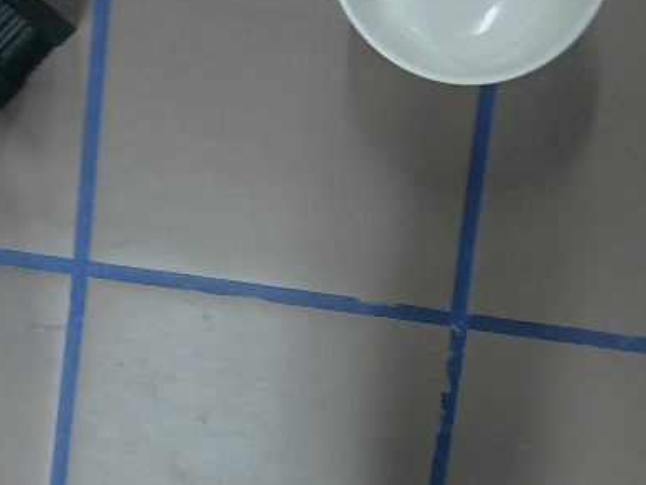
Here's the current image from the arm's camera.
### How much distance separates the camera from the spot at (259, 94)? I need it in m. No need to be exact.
0.48 m

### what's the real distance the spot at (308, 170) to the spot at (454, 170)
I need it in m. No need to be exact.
0.09 m

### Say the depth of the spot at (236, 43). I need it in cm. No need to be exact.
47 cm

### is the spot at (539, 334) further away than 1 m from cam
No

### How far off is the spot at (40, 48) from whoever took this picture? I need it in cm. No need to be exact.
46 cm

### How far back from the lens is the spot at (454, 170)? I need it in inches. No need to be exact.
19 in

